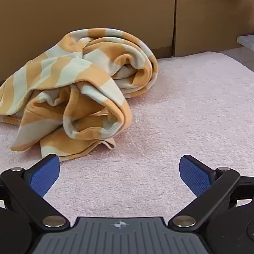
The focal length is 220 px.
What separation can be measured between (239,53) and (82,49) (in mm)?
393

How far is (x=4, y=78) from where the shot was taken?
1.119 ft

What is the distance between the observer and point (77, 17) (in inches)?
12.27

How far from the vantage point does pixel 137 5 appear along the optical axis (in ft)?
1.062

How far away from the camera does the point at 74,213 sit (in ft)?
0.529

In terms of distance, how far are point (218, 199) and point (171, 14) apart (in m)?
0.361

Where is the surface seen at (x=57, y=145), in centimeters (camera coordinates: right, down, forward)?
(-6.8, 1.9, 21.1)

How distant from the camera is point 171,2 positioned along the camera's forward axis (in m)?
0.335

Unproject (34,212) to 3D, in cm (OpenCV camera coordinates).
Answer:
(-2.9, 2.8, 6.2)

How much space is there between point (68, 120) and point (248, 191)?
159mm

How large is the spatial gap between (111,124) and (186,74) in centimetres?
18.5

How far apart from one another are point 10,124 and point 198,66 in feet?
0.989

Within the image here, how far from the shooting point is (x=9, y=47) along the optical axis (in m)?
0.309

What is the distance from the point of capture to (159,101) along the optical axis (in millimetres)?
273

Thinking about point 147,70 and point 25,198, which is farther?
point 147,70

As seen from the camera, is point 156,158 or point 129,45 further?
point 129,45

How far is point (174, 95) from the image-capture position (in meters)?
0.281

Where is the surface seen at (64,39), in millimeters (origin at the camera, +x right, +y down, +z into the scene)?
(-82, -113, 262)

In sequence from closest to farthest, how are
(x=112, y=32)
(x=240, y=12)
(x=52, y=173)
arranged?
(x=52, y=173)
(x=112, y=32)
(x=240, y=12)

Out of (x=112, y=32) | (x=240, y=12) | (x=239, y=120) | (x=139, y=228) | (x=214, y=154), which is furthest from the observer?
(x=240, y=12)

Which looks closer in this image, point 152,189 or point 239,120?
point 152,189

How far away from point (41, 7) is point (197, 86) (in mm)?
263

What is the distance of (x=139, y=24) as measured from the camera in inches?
13.72
